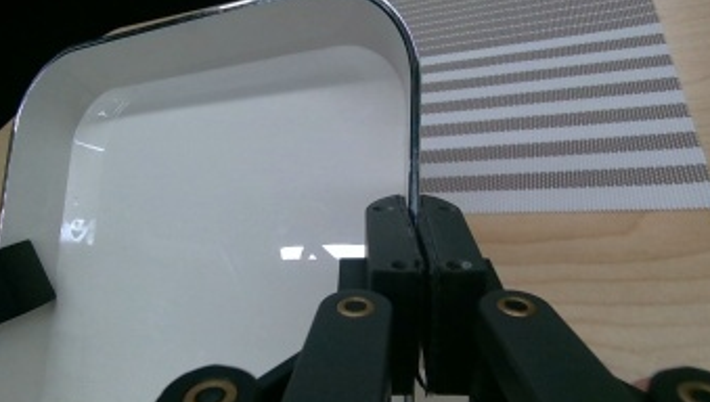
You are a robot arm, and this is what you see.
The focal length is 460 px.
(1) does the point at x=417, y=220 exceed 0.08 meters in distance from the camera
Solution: yes
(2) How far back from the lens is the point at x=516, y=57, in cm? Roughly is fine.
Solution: Roughly 30 centimeters from the viewpoint.
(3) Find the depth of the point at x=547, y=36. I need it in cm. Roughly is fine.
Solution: The point at x=547, y=36 sits about 30 centimeters away.
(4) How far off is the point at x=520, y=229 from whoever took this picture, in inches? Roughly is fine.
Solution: 8 inches from the camera.
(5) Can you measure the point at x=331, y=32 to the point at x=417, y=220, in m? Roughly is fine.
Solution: Roughly 0.09 meters.
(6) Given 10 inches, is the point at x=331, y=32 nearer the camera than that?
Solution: yes
